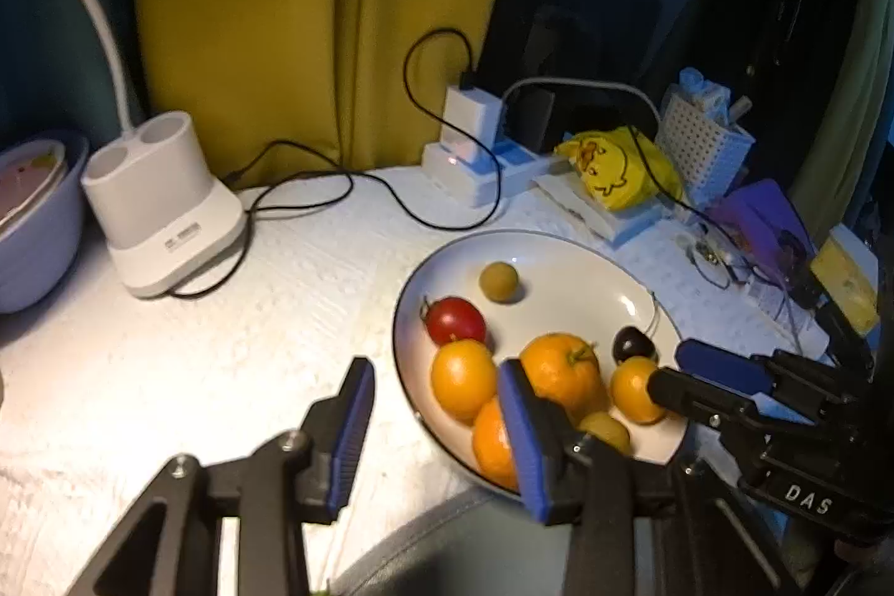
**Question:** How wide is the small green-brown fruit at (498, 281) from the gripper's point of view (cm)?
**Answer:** 2.6 centimetres

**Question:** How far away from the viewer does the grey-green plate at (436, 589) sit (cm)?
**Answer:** 12.0 centimetres

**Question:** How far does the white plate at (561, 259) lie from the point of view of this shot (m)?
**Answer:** 0.250 metres

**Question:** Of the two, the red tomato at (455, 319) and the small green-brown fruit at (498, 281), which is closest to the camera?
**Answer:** The red tomato

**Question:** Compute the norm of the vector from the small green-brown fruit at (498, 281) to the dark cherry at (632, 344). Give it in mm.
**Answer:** 90 millimetres

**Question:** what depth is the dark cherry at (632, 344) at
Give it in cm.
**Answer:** 19.8 centimetres

